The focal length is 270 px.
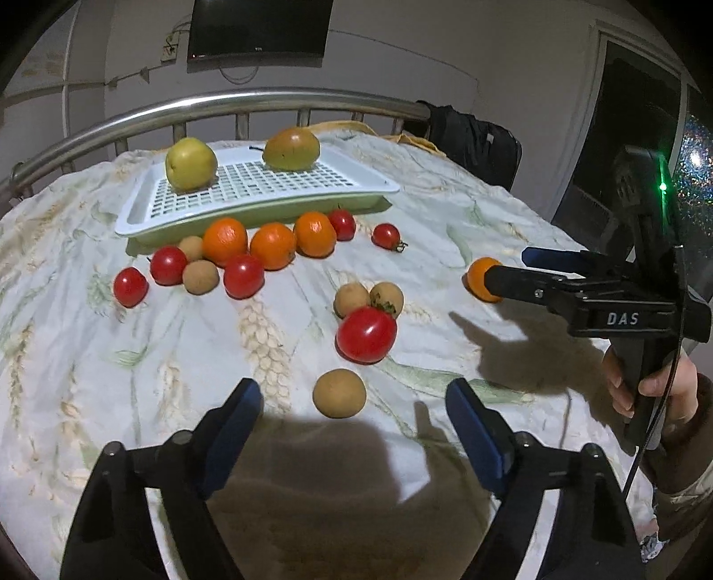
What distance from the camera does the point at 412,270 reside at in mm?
238

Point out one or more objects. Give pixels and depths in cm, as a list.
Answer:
- sheet (134, 357): 12.9 cm
- tray (147, 210): 24.3 cm
- brown longan (340, 393): 12.7 cm

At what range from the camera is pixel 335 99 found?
0.502m

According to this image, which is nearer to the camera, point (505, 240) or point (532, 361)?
point (532, 361)

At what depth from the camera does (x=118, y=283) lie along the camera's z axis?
0.148 metres

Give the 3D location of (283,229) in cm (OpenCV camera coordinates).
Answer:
(-5.4, -6.1, 20.3)

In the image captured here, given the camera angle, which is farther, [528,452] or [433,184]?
[433,184]

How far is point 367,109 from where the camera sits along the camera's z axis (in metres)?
0.555

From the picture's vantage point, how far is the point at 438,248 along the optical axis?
273 millimetres

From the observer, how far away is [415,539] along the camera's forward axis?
88 mm

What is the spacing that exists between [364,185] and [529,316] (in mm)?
262

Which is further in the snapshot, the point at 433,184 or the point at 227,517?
the point at 433,184

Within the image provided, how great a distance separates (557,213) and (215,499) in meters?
2.445

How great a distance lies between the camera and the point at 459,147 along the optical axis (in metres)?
0.697

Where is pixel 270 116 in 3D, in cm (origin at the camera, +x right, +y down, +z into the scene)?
(-47.1, -109.5, 124.7)

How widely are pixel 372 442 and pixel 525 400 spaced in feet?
0.361

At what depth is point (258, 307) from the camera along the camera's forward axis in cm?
17.6

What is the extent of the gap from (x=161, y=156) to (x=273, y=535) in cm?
54.9
